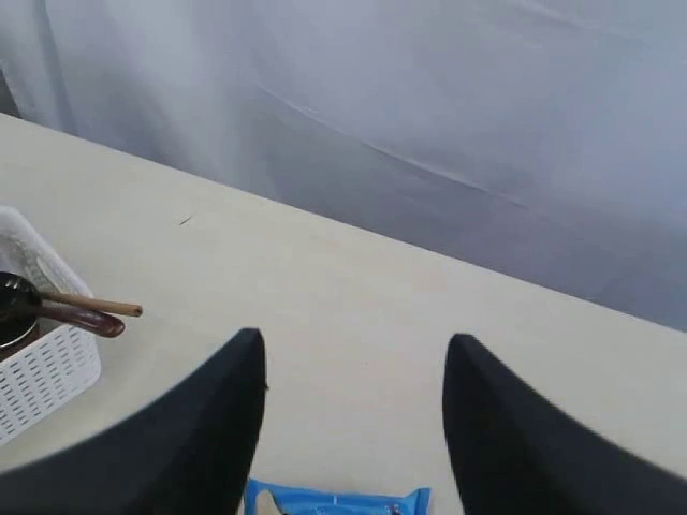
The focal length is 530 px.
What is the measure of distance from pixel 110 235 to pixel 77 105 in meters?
0.705

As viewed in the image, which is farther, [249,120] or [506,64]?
[249,120]

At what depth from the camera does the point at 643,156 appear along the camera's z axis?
2.296 feet

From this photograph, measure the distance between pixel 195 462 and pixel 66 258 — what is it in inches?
20.15

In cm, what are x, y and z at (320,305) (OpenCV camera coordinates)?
(-2.1, 6.6, 50.4)

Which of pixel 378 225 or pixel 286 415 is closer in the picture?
pixel 286 415

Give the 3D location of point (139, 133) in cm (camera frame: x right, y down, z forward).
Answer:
(-41.2, -20.8, 107.8)

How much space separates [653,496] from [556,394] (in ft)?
1.453

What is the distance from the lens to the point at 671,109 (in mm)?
652

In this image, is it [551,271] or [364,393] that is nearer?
[364,393]

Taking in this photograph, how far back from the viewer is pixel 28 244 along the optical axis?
0.418 m

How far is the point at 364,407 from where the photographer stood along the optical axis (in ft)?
1.419

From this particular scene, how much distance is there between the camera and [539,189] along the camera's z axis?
798mm

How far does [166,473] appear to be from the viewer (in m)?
0.061

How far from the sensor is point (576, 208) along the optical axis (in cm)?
79.2

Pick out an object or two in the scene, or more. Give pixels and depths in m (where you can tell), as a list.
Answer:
- grey curtain (429, 108): 0.790 m
- bag (333, 500)

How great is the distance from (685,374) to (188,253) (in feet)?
1.592

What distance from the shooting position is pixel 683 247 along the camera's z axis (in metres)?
0.755
